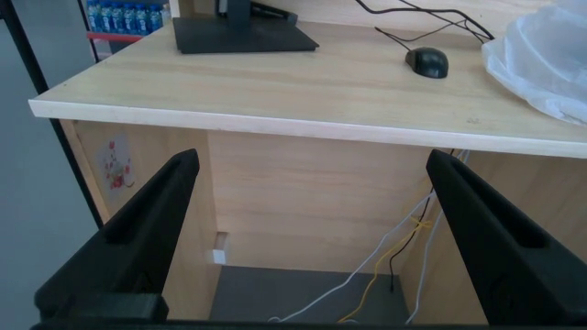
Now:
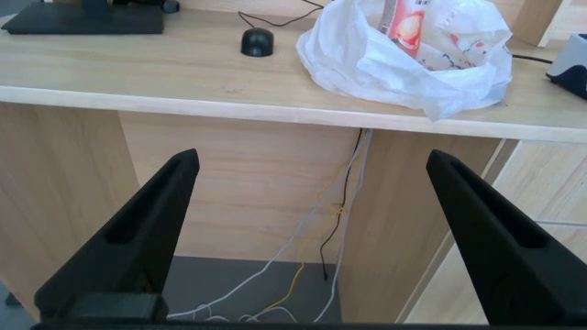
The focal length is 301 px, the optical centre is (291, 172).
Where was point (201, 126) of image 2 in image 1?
[292, 139]
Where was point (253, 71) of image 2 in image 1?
[458, 95]
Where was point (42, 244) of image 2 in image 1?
hidden
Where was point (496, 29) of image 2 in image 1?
out of view
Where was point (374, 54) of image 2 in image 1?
out of view
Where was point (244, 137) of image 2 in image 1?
[334, 150]
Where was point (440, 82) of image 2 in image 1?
out of view
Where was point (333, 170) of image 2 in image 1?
[418, 182]
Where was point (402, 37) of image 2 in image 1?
out of view
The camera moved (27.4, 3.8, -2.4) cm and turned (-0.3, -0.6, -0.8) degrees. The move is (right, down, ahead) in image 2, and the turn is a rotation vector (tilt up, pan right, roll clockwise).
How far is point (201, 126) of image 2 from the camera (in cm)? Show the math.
In image 1: (292, 139)
Lens distortion: small
With the camera's turn undone = (292, 139) rotated by (0.3, 0.6, 0.8) degrees = (296, 137)
Disparity in x = 296 − 201 = 95 px
Pixels from centre = 296 − 291 = 5 px
Depth = (focal length × move right − pixels from centre × move ahead) / disparity = (301 × 27.4 − 5 × (-2.4)) / 95 = (8247.4 − (-12)) / 95 = 8259.4 / 95 = 86.9 cm
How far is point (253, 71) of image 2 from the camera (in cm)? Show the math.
In image 1: (458, 95)
Lens distortion: small
With the camera's turn undone = (458, 95) rotated by (0.3, 0.6, 0.8) degrees = (463, 95)
Disparity in x = 463 − 253 = 210 px
Pixels from centre = 463 − 291 = 172 px
Depth = (focal length × move right − pixels from centre × move ahead) / disparity = (301 × 27.4 − 172 × (-2.4)) / 210 = (8247.4 − (-412.8)) / 210 = 8660.2 / 210 = 41.2 cm
